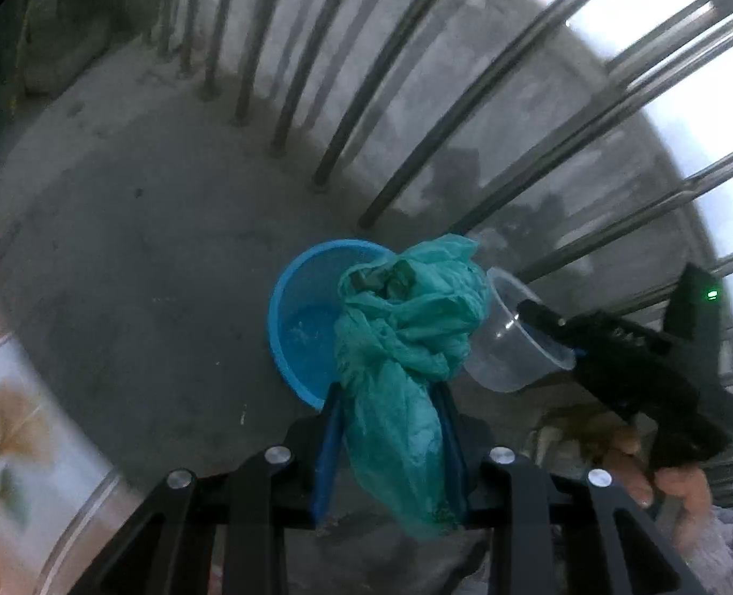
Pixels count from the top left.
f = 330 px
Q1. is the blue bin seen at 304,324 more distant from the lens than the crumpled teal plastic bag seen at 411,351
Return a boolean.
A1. true

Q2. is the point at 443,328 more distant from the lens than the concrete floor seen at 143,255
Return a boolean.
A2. false

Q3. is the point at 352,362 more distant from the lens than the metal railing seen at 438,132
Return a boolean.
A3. false

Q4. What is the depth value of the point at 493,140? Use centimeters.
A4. approx. 51.5 centimeters

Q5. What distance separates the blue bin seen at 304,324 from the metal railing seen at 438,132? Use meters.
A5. approx. 0.418 meters

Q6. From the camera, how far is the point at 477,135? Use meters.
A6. approx. 0.526 meters

